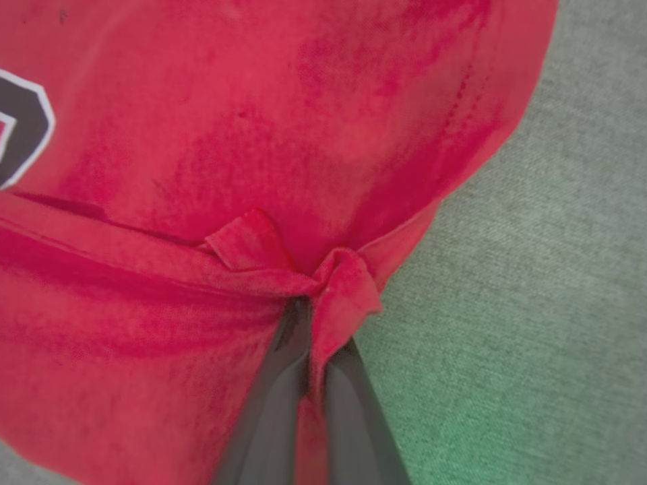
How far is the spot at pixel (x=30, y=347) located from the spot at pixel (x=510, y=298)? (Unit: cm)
14 cm
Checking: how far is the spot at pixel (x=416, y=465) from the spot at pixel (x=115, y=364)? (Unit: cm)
9 cm
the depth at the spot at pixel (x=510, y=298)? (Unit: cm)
9 cm
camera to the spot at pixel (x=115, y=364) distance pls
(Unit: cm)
9 cm
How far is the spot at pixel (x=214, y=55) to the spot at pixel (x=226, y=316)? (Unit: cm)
8 cm
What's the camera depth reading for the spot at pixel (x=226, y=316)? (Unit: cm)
9 cm
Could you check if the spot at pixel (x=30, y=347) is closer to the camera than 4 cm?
no
